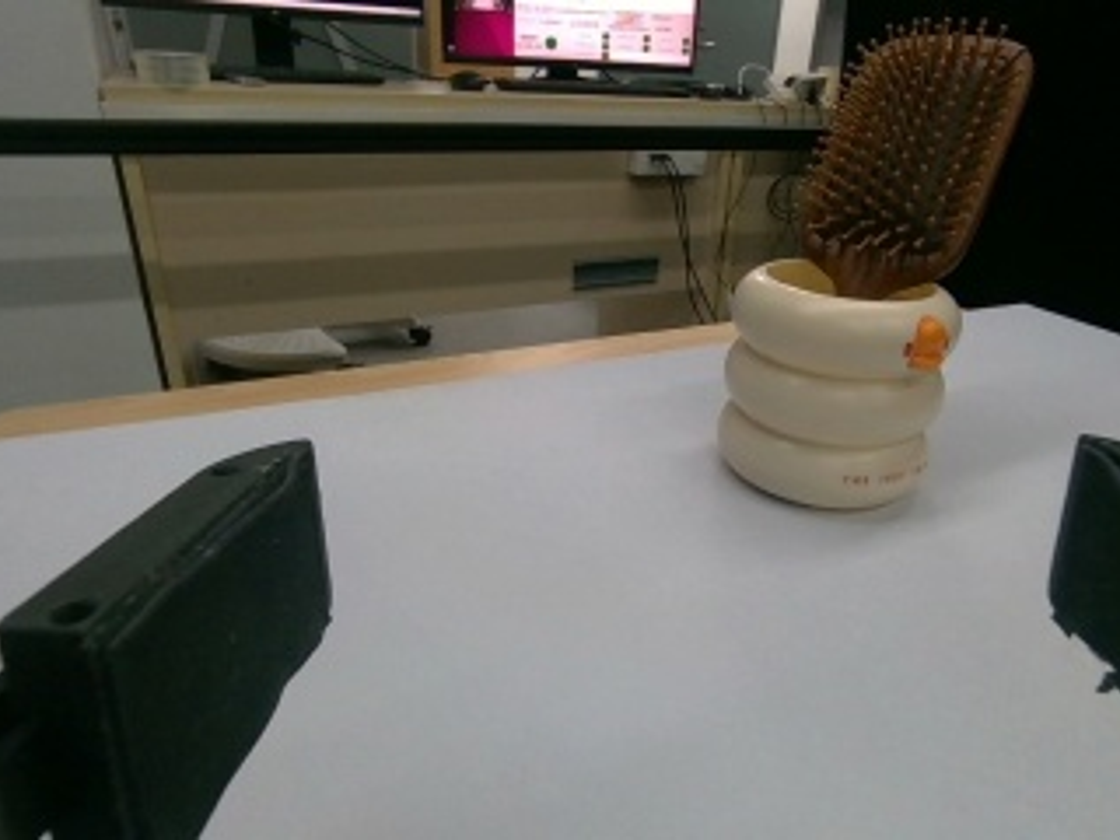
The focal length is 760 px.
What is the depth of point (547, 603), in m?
0.284
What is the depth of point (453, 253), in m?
1.505
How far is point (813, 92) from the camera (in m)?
1.729
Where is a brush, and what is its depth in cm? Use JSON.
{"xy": [908, 159], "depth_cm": 34.2}
